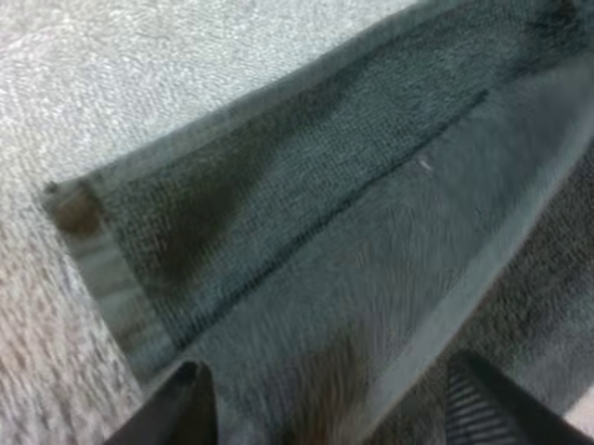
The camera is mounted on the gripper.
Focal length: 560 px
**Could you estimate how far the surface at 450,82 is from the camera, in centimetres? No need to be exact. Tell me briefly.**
About 15 cm.

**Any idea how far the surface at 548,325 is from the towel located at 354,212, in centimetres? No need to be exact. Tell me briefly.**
Somewhere around 6 cm.

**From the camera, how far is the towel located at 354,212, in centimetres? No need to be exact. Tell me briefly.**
Looks like 13 cm.

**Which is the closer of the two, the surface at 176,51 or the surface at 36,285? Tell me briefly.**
I'd say the surface at 36,285.

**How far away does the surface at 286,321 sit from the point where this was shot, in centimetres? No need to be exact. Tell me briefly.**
The camera is 12 cm from the surface at 286,321.

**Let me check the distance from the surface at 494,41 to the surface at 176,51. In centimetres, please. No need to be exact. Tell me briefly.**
approx 9 cm

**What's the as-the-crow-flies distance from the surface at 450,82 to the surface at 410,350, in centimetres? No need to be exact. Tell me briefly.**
I'd say 7 cm.

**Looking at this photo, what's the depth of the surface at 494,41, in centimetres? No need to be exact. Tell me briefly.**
The depth is 15 cm.

